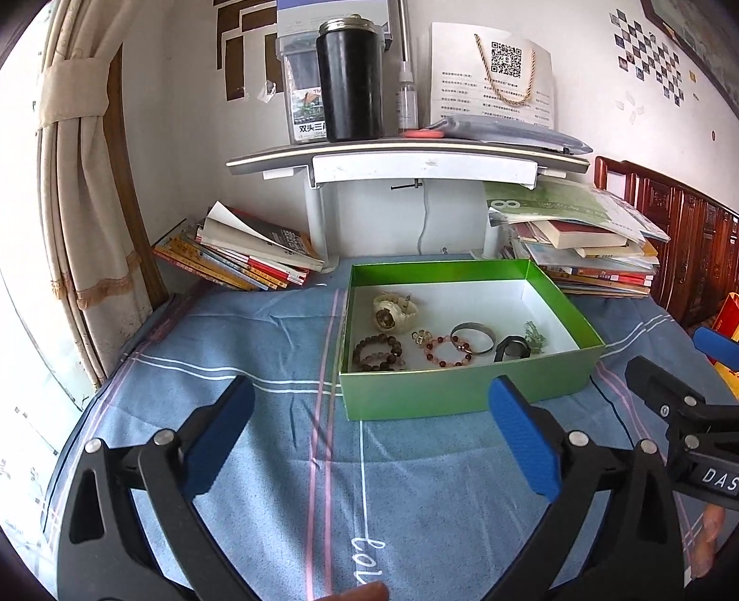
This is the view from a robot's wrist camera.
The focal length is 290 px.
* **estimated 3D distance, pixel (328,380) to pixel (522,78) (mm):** 539
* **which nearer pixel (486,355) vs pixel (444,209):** pixel (486,355)
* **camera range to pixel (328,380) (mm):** 318
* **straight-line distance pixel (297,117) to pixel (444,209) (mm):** 355
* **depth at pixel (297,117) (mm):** 340
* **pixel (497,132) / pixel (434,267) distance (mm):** 204
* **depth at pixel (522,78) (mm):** 317
